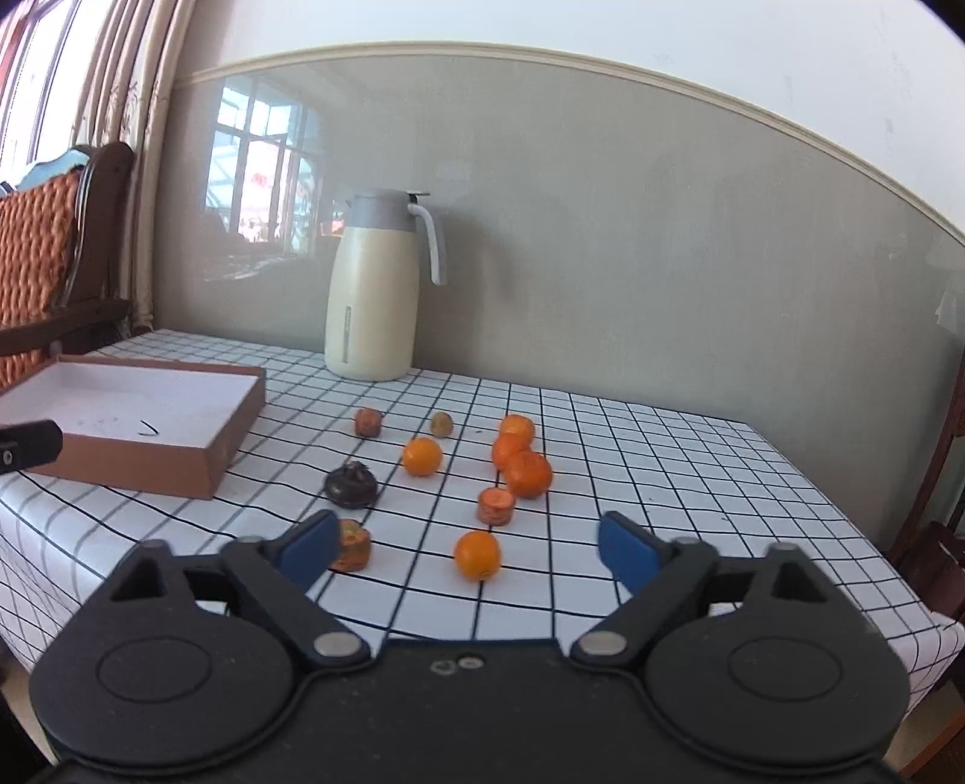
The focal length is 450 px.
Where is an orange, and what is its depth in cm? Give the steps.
Pixel: (477, 553)
Edge pixels: (456, 563), (499, 548)
Apparent span = sqrt((499 - 456)^2 + (563 - 548)^2) = 46 px
True span ≈ 2.9 cm
Distance from the camera = focal length * true span / apparent span = 450 * 2.9 / 46 = 28.4 cm
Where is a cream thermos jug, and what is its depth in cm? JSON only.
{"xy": [373, 292], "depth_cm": 58.4}
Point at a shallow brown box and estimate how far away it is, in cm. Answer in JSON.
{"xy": [149, 426], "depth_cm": 39.1}
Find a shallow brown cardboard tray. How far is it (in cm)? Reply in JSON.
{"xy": [169, 469], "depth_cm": 29.2}
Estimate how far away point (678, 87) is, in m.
0.55
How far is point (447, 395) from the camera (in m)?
0.62
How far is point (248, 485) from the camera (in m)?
0.34
